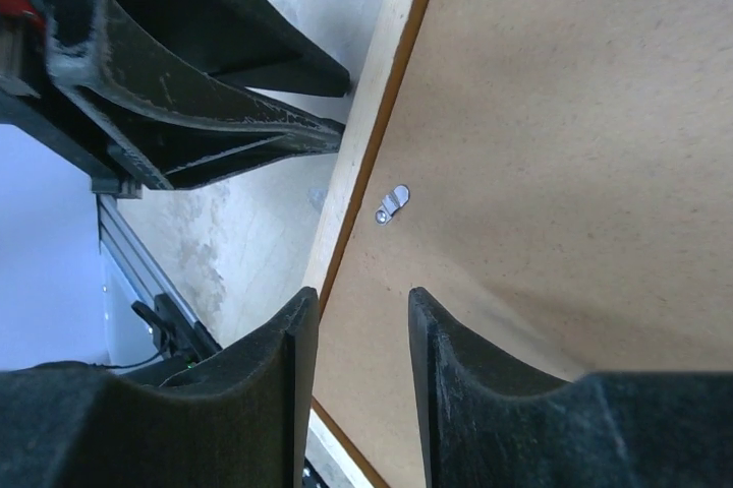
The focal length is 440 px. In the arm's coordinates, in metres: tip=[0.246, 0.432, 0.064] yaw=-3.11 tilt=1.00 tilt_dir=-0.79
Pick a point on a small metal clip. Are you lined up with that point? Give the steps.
Small metal clip: pixel (396, 198)
Going straight down, the gripper lands at: (452, 269)
Gap right in the image ≈ -0.028 m
Gap up in the image ≈ 0.027 m
Image right, in the arm's axes = (cos(yaw), sin(yaw)) = (cos(-3.11), sin(-3.11)) = (-1.000, -0.032)
Image up, in the arm's axes = (-sin(yaw), cos(yaw)) = (0.032, -1.000)
Move = gap right · image right + gap up · image up = -0.028 · (-1.000, -0.032) + 0.027 · (0.032, -1.000) = (0.029, -0.026) m
Target = tip + move = (0.246, 0.432) + (0.029, -0.026) = (0.275, 0.406) m
Distance to move = √(0.029² + (-0.026)²) = 0.039 m
Lined up (within 0.02 m)? 0.039 ≥ 0.02, so no
